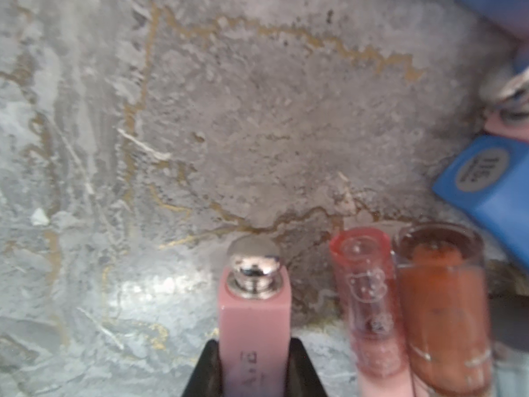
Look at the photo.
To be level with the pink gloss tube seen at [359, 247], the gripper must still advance 9 millimetres.
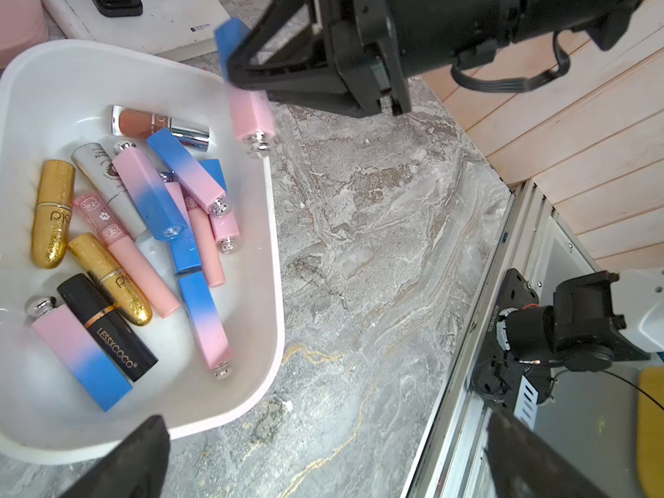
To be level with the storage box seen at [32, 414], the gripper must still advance 63 millimetres.
